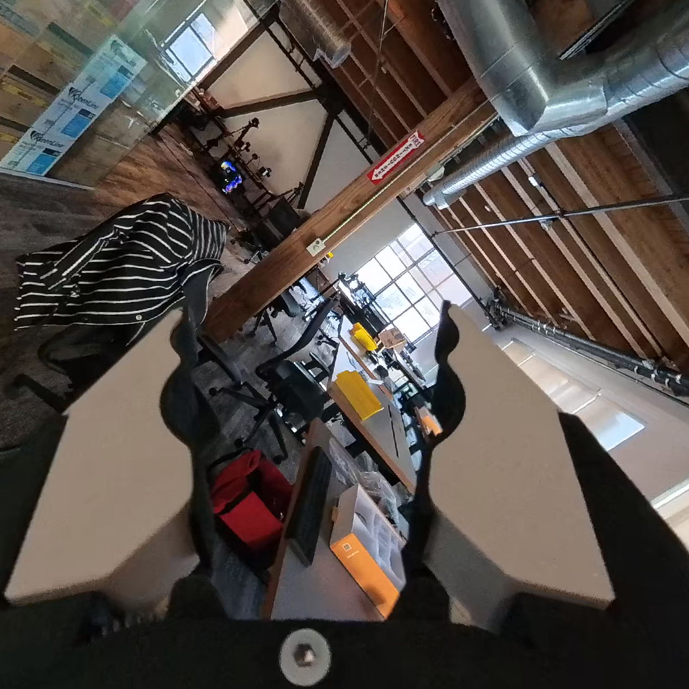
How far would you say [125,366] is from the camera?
0.328ft

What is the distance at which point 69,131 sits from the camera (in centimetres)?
265.3

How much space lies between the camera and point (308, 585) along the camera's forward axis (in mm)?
1097

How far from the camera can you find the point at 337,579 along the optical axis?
1236 mm

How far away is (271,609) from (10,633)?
3.339ft

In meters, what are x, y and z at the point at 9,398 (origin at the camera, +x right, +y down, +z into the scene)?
(-1.247, 0.202, 1.564)

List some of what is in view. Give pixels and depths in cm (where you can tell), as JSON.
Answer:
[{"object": "yellow bin", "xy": [357, 395], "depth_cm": 246.8}, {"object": "chair", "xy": [77, 353]}, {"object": "red bag", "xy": [253, 499], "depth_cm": 200.8}]

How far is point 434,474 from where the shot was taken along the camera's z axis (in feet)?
0.25

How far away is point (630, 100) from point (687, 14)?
1.716 feet

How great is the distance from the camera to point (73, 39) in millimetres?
2140

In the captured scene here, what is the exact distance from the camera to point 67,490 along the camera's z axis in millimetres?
71

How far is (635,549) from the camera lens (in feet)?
0.22

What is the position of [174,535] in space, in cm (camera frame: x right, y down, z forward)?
(-2.7, 3.0, 6.8)
